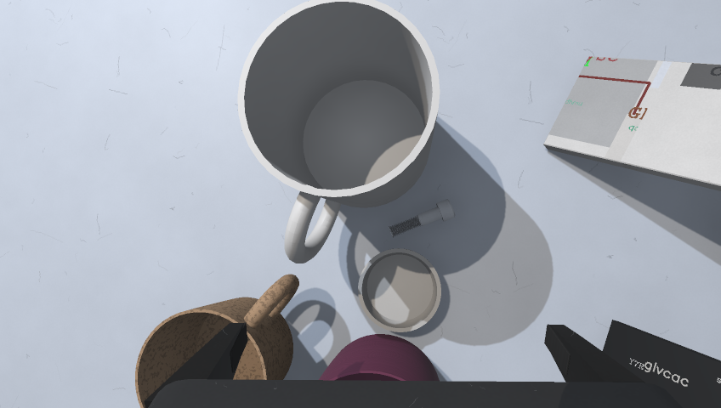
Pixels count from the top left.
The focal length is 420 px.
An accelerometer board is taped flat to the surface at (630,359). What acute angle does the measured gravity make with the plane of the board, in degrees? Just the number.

33

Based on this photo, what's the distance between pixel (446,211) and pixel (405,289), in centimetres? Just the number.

6

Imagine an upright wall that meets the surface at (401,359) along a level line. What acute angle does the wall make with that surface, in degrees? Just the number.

1

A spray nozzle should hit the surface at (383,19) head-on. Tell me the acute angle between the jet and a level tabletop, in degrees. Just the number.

0

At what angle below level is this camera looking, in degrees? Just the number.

82

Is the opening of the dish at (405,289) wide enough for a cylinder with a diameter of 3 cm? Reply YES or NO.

YES

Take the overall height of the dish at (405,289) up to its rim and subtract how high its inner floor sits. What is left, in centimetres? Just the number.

1

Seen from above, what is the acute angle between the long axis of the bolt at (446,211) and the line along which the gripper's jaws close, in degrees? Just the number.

22

